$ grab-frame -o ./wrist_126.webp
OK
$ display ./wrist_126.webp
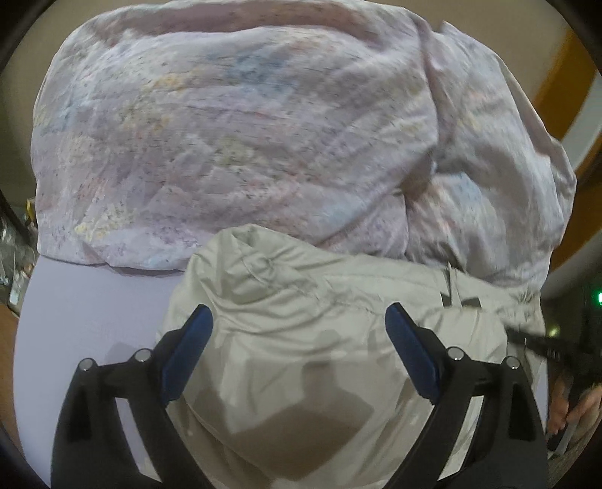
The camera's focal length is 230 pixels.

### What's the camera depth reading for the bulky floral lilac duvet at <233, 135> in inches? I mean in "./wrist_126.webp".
6.8

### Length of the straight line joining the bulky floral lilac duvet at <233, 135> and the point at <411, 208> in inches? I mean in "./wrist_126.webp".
9.5

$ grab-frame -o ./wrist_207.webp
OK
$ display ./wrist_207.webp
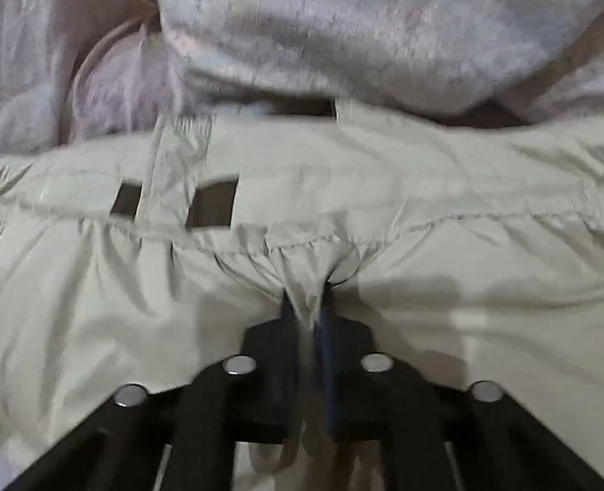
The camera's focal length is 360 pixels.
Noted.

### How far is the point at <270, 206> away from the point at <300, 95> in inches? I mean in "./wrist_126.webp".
4.1

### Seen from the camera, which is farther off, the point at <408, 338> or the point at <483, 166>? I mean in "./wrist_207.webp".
point at <483, 166>

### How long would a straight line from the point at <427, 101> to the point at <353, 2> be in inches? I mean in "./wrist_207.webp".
3.0

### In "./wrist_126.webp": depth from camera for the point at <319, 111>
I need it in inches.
6.9

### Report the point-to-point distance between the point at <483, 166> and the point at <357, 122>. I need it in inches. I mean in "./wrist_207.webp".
2.5

